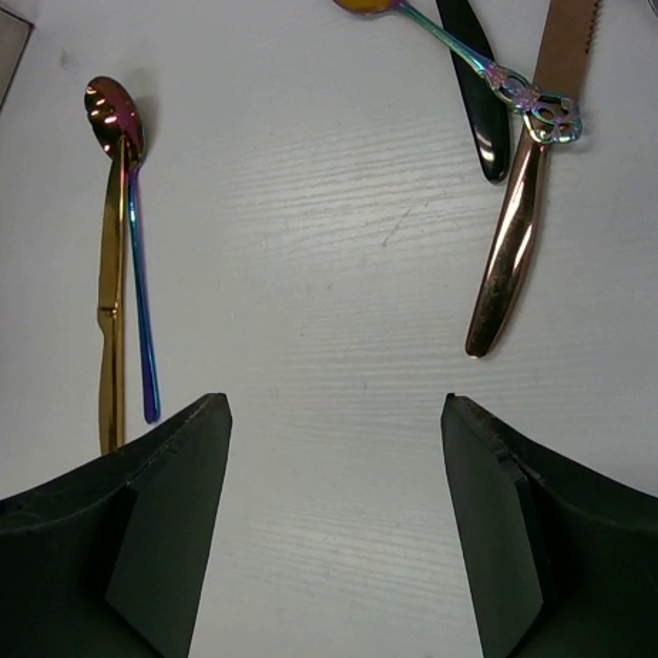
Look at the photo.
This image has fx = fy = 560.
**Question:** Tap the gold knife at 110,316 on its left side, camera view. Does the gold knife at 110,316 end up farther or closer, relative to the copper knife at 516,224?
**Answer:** Closer.

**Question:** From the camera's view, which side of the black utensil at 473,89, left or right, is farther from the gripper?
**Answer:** Right.

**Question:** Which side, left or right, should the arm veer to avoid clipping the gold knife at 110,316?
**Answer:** Right.

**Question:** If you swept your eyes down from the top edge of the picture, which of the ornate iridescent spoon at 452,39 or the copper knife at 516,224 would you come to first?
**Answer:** The ornate iridescent spoon.

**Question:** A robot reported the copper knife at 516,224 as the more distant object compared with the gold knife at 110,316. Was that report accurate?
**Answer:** No.

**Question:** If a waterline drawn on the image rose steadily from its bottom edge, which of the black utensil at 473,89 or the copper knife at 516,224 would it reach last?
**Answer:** The black utensil.

